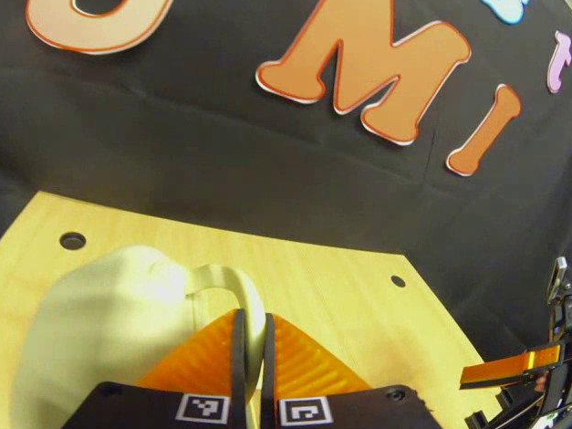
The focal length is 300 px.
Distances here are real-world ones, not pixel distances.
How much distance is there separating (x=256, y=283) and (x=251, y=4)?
1.687 ft

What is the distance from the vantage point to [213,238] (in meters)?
0.574

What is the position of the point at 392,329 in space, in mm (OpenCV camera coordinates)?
(237, 286, 564)

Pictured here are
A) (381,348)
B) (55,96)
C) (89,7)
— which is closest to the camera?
(89,7)

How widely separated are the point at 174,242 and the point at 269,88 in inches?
13.82

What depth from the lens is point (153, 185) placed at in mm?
479

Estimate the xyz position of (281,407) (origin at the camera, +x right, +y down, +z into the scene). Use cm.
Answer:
(0.1, 6.2, 6.6)

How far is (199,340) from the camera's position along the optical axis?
4.28 inches

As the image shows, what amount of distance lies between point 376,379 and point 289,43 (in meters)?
0.623

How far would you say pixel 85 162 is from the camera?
0.406 meters

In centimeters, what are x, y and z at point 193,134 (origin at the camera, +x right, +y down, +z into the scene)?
(-14.2, -14.1, 42.1)

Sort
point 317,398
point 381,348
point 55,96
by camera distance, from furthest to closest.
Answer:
point 381,348, point 55,96, point 317,398

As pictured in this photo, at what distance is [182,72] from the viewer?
1.121ft

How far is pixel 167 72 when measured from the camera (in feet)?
1.100

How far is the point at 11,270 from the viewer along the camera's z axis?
0.923ft

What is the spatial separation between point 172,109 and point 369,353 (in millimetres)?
585

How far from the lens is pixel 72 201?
45.3 cm

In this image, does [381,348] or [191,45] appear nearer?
[191,45]

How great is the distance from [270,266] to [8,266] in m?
0.484

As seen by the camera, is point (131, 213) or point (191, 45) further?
point (131, 213)

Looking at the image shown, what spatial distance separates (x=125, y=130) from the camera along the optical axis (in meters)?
0.384

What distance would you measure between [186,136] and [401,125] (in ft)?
1.222
